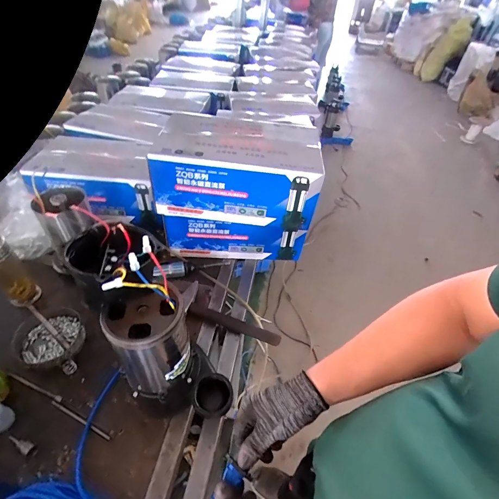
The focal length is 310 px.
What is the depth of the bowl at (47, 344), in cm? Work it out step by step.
Endpoints: (11, 342), (84, 341)
True size ≈ 17.0 cm
Size in the image = √((84 − 11)² + (342 − 341)²) = 73 px
Distance = focal length × true size ÷ size in the image = 310 × 17.0 ÷ 73 = 72.2 cm
